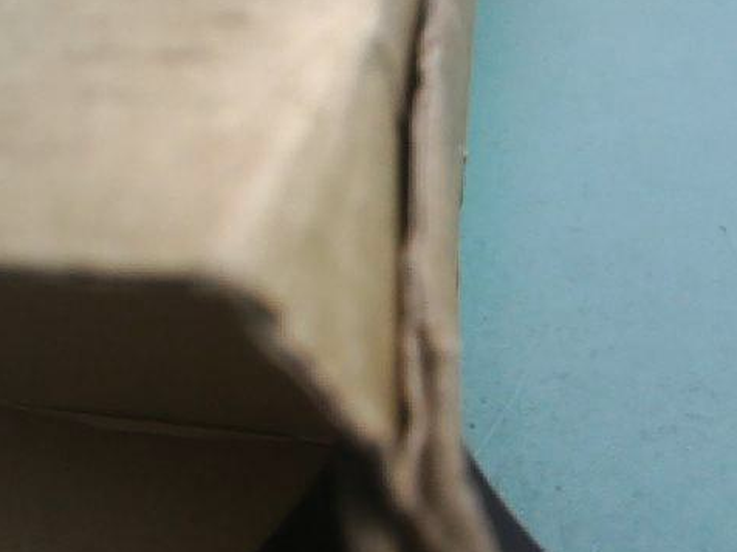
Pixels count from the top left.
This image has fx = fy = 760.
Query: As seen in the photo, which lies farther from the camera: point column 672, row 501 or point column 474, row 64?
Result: point column 474, row 64
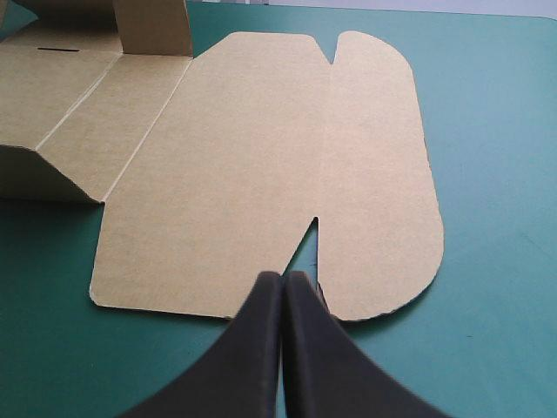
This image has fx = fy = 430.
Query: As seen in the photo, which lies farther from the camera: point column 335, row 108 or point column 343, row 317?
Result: point column 335, row 108
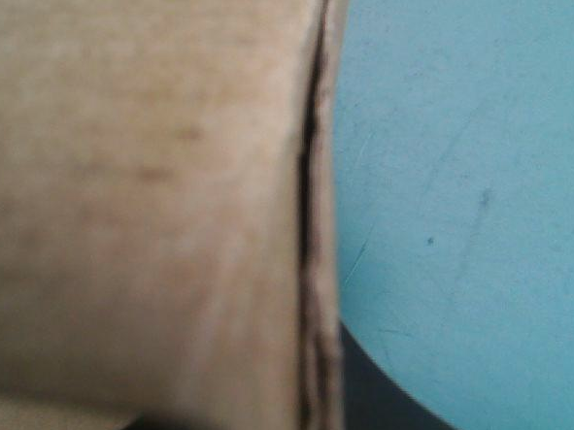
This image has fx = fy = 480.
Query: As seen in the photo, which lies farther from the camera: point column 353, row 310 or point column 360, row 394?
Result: point column 353, row 310
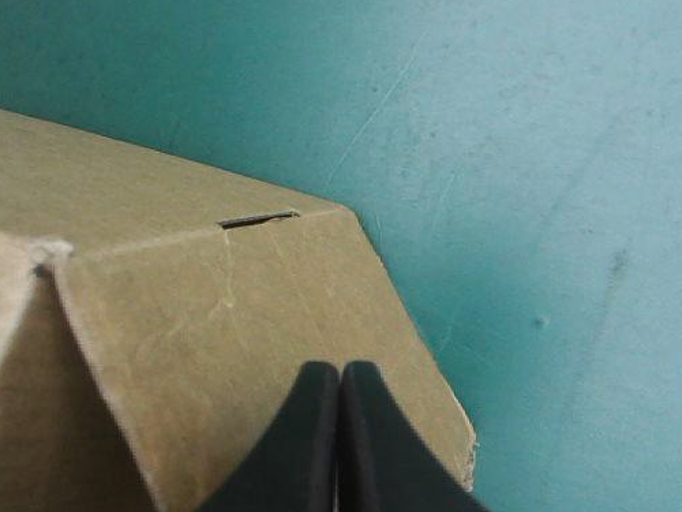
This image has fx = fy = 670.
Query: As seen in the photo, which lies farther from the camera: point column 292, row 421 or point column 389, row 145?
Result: point column 389, row 145
